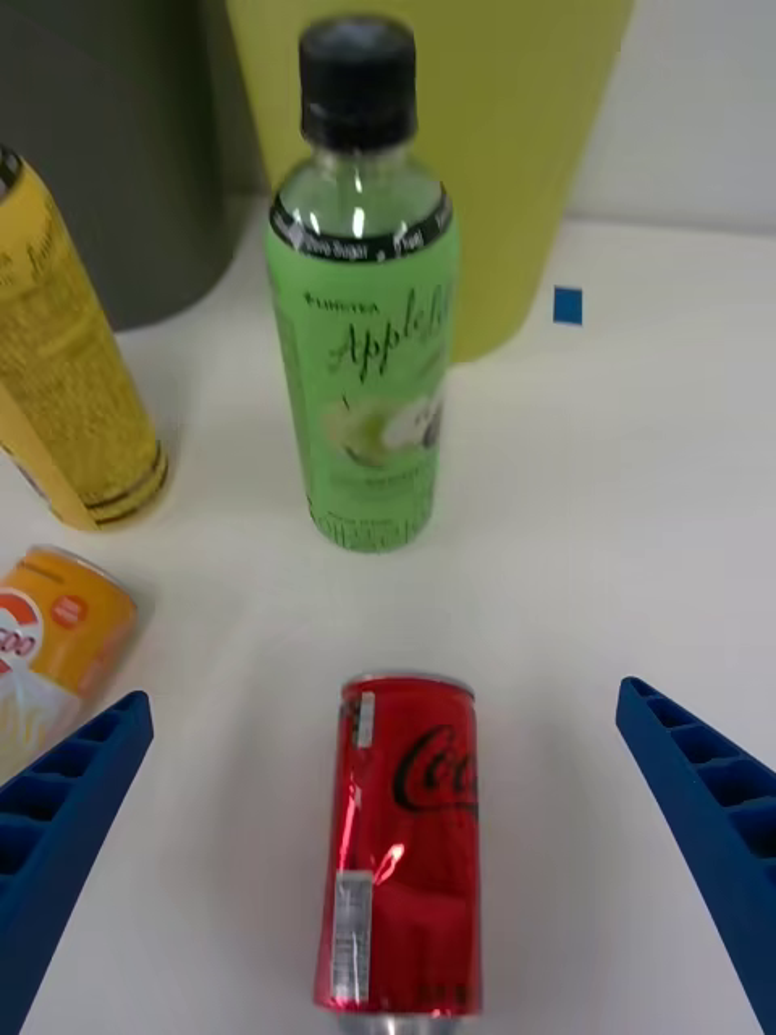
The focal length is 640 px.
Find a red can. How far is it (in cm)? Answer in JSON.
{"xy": [404, 843], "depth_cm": 19.1}
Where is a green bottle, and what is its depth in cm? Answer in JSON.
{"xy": [364, 356], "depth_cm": 20.7}
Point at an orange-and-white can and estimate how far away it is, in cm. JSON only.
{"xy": [55, 639], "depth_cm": 23.7}
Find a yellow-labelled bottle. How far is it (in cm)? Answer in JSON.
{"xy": [65, 372], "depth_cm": 24.4}
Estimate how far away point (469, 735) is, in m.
0.217
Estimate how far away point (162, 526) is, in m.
0.314
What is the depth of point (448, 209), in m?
0.189
